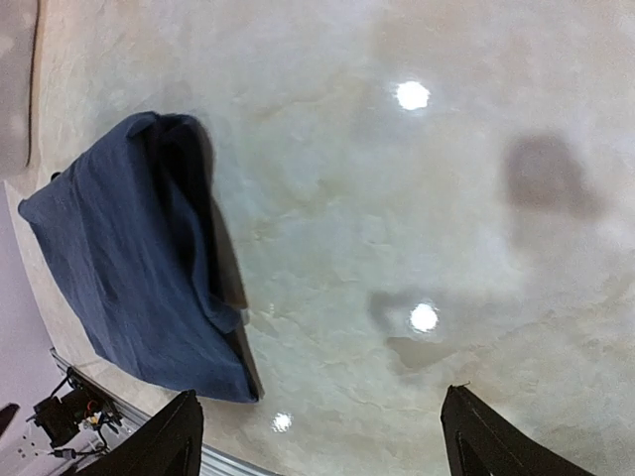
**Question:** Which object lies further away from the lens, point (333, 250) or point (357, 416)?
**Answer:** Point (357, 416)

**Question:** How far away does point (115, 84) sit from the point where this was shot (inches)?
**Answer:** 9.5 inches

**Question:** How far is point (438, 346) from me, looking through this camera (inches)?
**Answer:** 7.2 inches

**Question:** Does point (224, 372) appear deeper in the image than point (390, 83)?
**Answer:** Yes

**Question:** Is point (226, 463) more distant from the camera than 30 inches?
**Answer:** No

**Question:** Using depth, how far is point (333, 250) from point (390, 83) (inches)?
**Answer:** 3.8 inches

